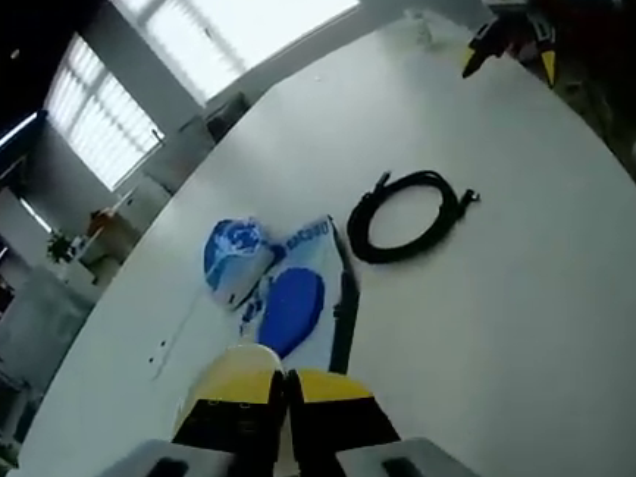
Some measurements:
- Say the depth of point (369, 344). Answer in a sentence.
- From where the picture was taken, point (369, 344) is about 24.4 centimetres away.
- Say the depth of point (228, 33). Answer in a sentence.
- From where the picture was taken, point (228, 33) is about 208.0 centimetres away.
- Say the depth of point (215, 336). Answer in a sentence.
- From where the picture was taken, point (215, 336) is about 36.2 centimetres away.
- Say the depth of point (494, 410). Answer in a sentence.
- From where the picture was taken, point (494, 410) is about 15.1 centimetres away.
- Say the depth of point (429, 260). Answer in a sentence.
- From where the picture was taken, point (429, 260) is about 26.8 centimetres away.
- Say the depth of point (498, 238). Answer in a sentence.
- From where the picture was taken, point (498, 238) is about 23.7 centimetres away.
